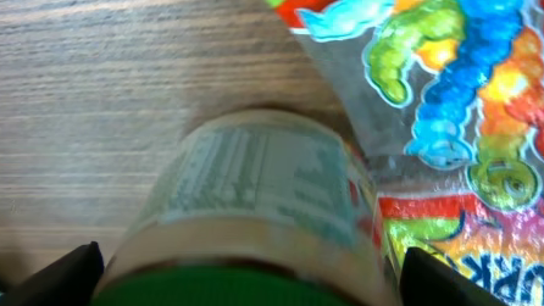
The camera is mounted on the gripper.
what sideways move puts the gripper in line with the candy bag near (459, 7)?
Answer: right 39 mm
